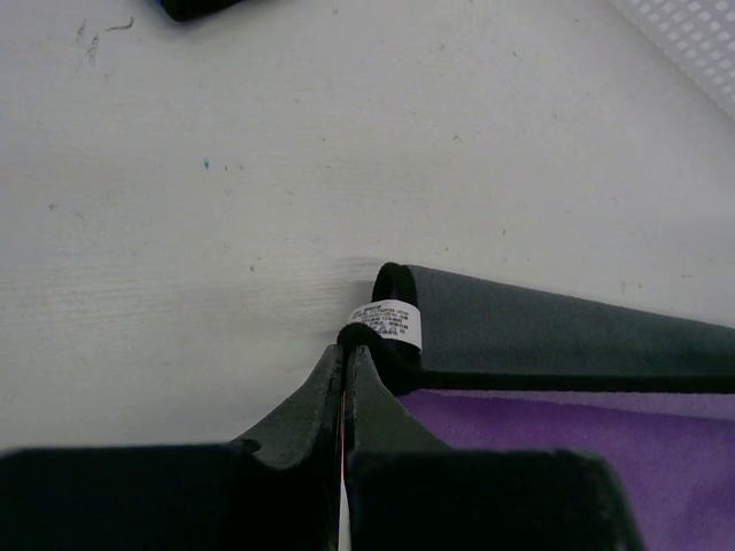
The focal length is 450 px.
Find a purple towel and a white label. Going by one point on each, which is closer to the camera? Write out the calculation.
Purple towel: at (672, 462), depth ≈ 28.9 cm
White label: at (394, 320), depth ≈ 17.5 cm
Compare the depths: 17.5 < 28.9
Answer: white label
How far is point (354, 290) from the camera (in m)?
0.259
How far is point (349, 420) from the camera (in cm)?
8.7
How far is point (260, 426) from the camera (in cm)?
8.4
